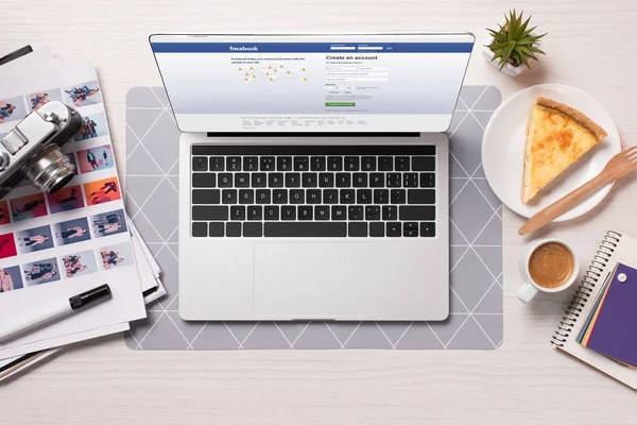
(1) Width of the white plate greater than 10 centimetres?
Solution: yes
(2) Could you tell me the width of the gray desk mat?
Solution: 41.8 centimetres
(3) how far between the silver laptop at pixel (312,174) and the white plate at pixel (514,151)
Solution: 23.3 centimetres
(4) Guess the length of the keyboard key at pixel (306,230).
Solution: 9.4 centimetres
